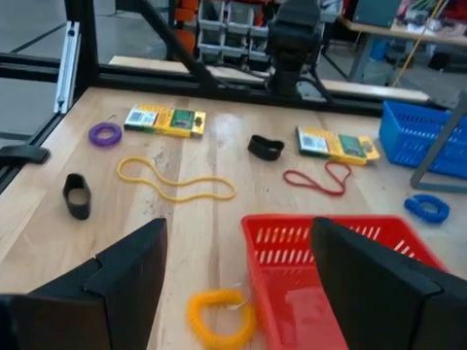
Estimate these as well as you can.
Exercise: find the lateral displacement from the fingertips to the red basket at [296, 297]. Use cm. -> Right: 6.6 centimetres.
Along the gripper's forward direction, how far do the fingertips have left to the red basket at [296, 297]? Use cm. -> 12.2 centimetres.
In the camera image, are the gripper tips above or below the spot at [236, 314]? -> Above.
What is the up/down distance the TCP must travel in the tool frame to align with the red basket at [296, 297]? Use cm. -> Down: 13.8 centimetres.
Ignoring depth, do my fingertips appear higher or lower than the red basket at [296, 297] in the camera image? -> Higher.
